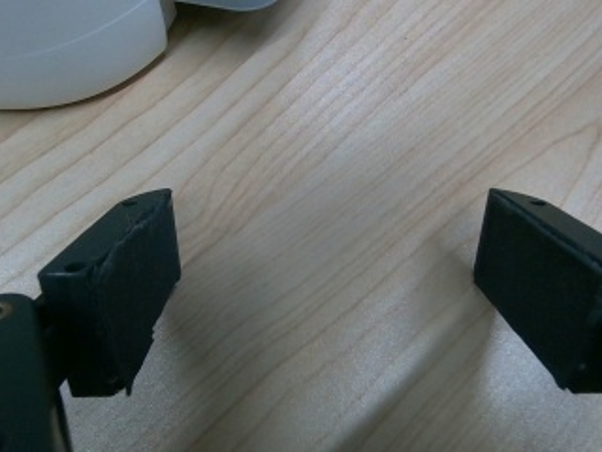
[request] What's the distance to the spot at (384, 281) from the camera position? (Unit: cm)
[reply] 10.3cm
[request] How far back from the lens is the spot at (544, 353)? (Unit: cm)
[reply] 7.2cm
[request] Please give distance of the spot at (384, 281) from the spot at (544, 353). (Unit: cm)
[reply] 3.9cm
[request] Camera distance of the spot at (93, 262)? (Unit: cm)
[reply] 6.3cm
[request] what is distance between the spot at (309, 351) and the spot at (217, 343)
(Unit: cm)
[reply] 2.2cm
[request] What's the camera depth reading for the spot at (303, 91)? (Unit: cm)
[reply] 12.8cm
